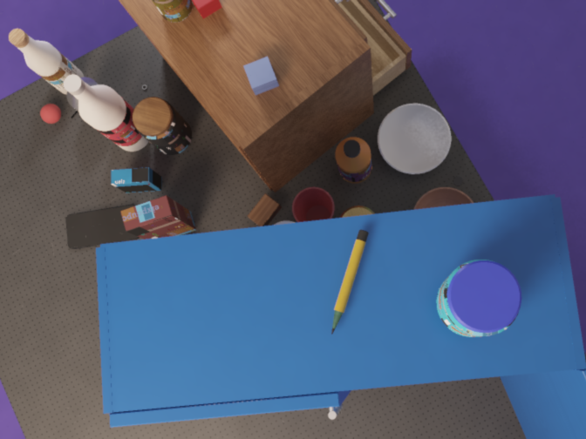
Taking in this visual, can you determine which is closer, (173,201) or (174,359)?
(174,359)

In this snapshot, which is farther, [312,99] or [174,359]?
[312,99]

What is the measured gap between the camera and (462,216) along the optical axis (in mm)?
779

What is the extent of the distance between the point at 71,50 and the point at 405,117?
4.048ft

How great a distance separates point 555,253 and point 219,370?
36.8 centimetres

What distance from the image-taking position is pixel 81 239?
1.509 meters

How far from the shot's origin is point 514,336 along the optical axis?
753 mm

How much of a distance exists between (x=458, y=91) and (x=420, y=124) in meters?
0.697

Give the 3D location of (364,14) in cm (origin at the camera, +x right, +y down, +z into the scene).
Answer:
(13.6, -39.2, 142.8)

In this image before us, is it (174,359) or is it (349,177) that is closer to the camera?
(174,359)

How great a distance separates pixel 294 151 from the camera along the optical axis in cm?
134.3

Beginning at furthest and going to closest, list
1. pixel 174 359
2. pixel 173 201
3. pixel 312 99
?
pixel 173 201
pixel 312 99
pixel 174 359

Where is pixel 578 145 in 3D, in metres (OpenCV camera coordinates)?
(0.785, -0.203, 2.040)

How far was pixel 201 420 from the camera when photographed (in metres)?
1.430

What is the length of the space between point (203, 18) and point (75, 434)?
0.824 meters

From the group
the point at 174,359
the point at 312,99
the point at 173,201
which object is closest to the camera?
the point at 174,359

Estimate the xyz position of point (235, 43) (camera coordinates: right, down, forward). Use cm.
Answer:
(-9.0, -27.6, 118.4)

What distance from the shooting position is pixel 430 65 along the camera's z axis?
2.128 meters

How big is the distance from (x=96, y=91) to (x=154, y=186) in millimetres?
240

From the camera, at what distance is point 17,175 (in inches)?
61.28

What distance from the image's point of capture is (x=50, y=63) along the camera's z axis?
1431 mm

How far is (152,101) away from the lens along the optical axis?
4.566 ft

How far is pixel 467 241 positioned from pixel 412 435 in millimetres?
712
